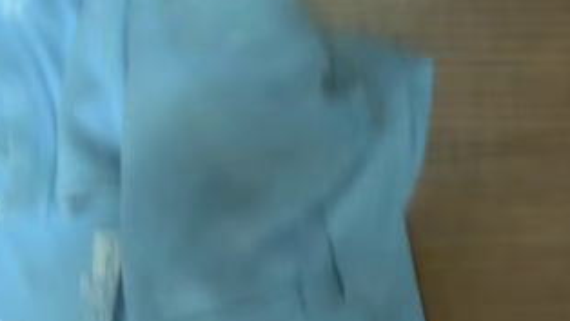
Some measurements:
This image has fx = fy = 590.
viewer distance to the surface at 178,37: 23.7 centimeters
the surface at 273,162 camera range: 24.3 centimeters
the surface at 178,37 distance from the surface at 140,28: 1.6 centimeters
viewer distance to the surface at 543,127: 24.3 centimeters
